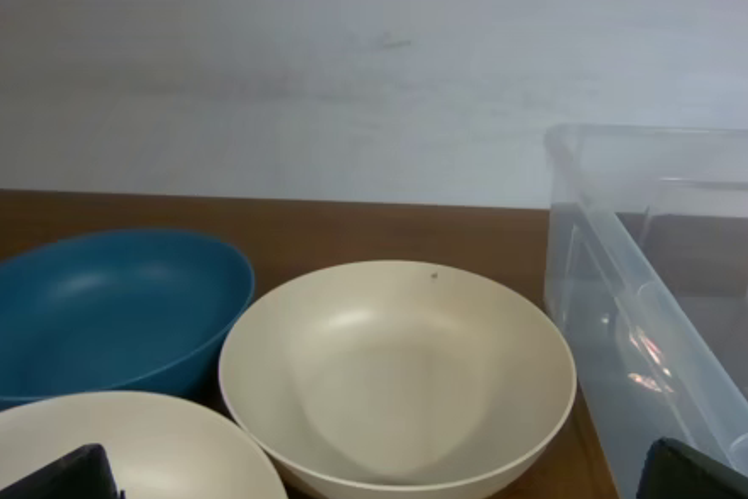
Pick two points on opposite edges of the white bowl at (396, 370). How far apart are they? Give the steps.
Physical size ≈ 18.4 cm
Edges: (223, 388), (575, 388)
Apparent size = 575 - 223 = 352 px
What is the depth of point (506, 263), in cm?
50.9
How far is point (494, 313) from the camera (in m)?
0.374
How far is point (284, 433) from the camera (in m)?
0.303
